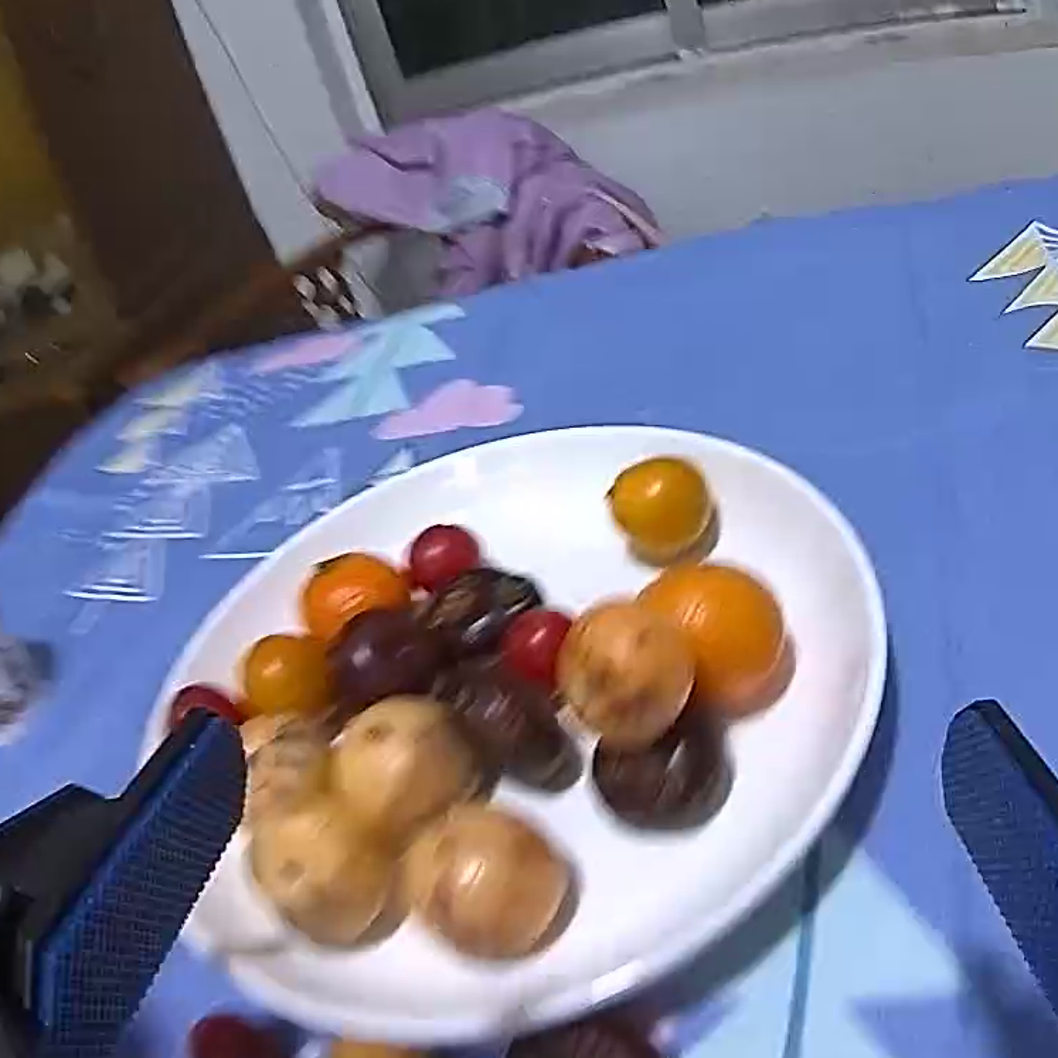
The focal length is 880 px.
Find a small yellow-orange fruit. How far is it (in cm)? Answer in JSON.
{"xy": [660, 504], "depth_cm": 31.4}
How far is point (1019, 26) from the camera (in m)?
1.124
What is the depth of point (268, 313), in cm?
119.2
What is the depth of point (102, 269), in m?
1.095
